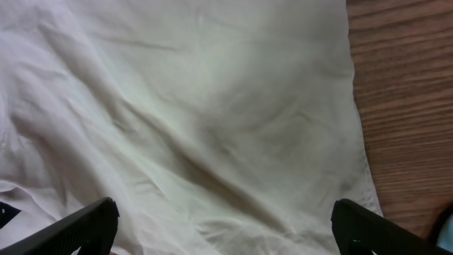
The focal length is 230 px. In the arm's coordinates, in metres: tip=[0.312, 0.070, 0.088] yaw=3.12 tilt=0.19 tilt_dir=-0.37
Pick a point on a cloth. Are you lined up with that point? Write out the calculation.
Cloth: pixel (178, 110)
Going straight down, the gripper lands at: (247, 127)
Offset right in the image ≈ -0.057 m
Offset up in the image ≈ 0.010 m
Image right, in the arm's axes = (cos(yaw), sin(yaw)) = (cos(3.12), sin(3.12)) = (-1.000, 0.022)
Image up, in the arm's axes = (-sin(yaw), cos(yaw)) = (-0.022, -1.000)
Move = offset right × image right + offset up × image up = -0.057 × (-1.000, 0.022) + 0.010 × (-0.022, -1.000) = (0.057, -0.011) m
Target = tip + move = (0.312, 0.070) + (0.057, -0.011) = (0.369, 0.059) m
Distance to move = √(0.057² + (-0.011)²) = 0.058 m
Lined up (within 0.02 m)? 0.058 ≥ 0.02, so no
